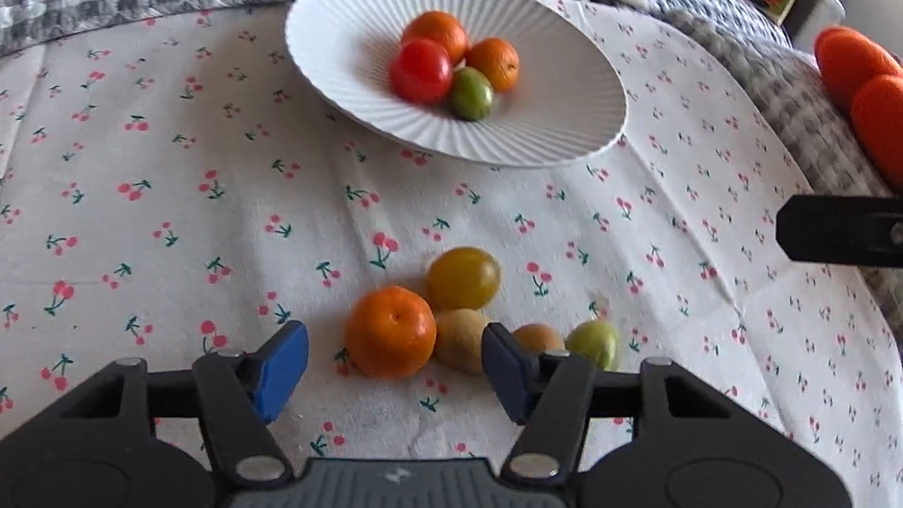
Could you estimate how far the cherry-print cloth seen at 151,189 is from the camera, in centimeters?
21.1 cm.
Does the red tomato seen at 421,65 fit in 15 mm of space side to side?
No.
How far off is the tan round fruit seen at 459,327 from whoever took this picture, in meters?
0.182 m.
